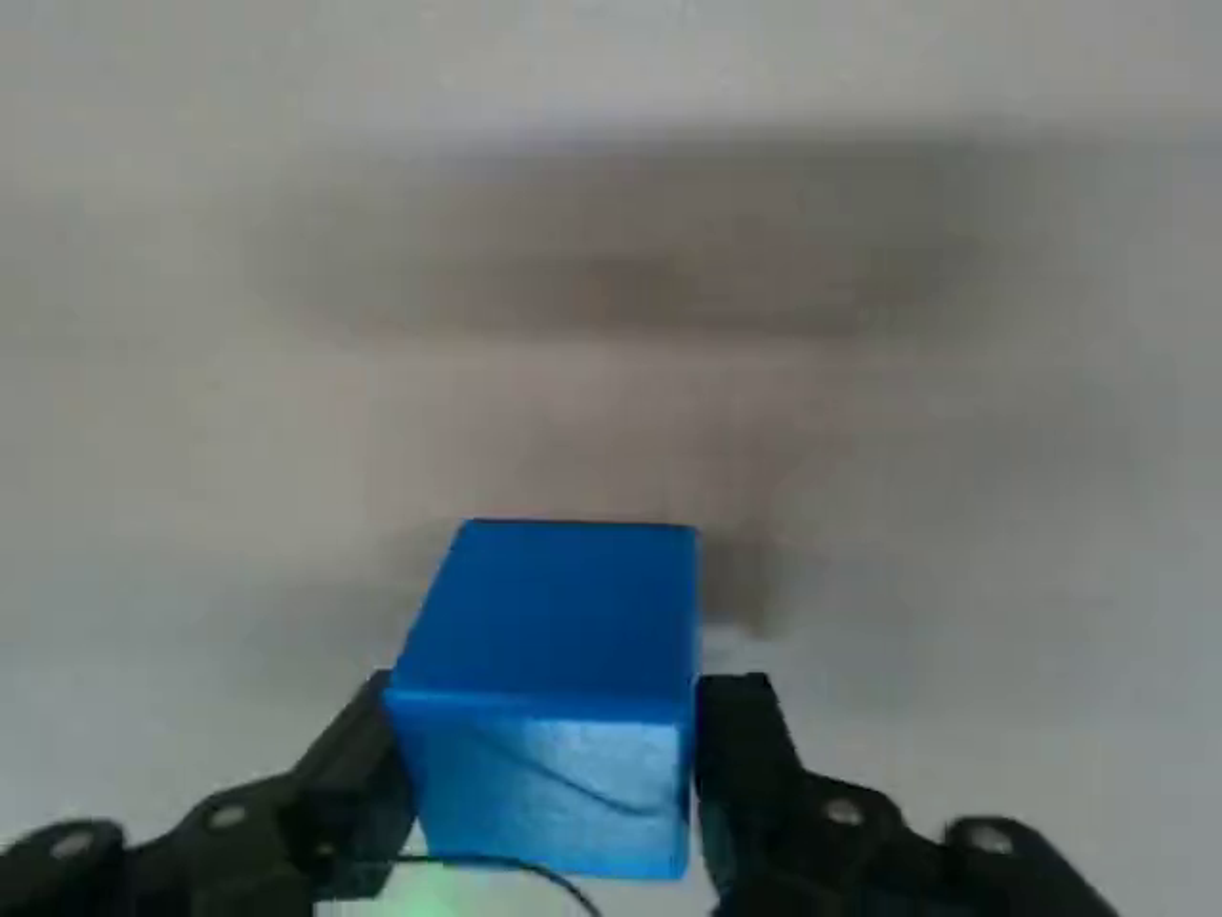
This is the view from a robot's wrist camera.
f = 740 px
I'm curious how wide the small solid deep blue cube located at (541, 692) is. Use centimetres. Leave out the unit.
4.8
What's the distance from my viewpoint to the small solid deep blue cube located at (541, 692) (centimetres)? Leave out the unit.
11.4
